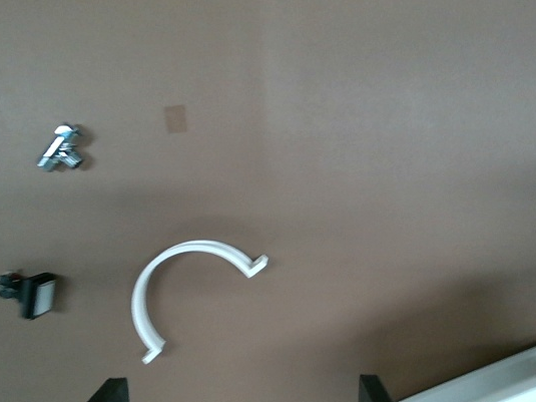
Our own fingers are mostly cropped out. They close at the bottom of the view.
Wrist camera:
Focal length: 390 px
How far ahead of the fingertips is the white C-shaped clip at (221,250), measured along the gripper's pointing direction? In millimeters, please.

Around 300 mm forward.

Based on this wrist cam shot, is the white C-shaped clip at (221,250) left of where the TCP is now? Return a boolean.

True

